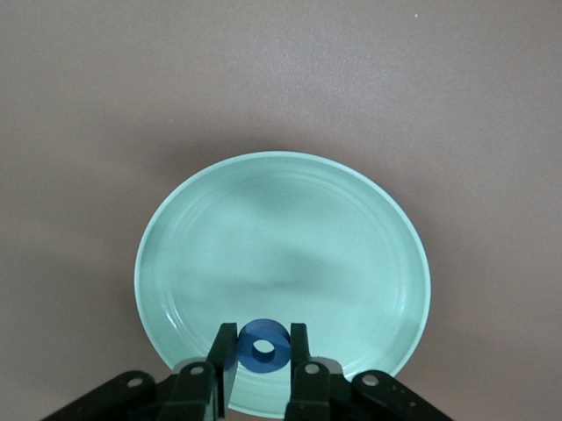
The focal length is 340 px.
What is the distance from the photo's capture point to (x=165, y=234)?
0.230 m

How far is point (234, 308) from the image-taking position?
0.257m

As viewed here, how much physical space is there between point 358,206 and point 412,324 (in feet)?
0.289

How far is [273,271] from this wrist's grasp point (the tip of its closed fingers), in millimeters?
85

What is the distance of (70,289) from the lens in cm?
26.6

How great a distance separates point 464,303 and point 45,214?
316 mm

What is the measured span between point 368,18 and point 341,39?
0.76 inches

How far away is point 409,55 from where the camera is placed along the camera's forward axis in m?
0.207

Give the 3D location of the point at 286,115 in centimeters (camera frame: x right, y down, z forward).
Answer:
(0.2, -6.4, 22.0)

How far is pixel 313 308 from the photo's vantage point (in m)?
0.252

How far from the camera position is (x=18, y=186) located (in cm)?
24.5

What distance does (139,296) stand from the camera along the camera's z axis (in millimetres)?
234

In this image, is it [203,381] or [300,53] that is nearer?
[203,381]

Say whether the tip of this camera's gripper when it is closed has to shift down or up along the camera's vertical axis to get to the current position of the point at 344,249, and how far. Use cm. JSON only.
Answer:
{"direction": "up", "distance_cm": 3.8}

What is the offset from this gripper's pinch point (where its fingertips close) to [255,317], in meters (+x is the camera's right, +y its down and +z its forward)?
(-0.011, 0.016, 0.093)

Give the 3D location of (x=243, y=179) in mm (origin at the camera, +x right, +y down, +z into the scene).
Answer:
(-26, -23, 221)

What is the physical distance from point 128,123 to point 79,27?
64 millimetres

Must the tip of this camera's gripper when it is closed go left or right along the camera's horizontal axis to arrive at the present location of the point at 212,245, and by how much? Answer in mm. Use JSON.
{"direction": "left", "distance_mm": 40}

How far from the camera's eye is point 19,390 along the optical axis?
0.974ft

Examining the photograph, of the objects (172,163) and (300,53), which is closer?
(300,53)

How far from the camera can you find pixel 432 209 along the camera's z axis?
0.231m

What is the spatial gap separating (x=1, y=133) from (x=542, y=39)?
355 mm

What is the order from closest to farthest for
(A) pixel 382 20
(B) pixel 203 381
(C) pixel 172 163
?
(B) pixel 203 381 → (A) pixel 382 20 → (C) pixel 172 163

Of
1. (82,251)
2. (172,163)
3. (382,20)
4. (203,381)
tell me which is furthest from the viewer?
(82,251)

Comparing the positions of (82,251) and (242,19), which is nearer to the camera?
(242,19)

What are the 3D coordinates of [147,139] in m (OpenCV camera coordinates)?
(-0.092, -0.051, 0.230)

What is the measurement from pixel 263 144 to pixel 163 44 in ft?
0.290
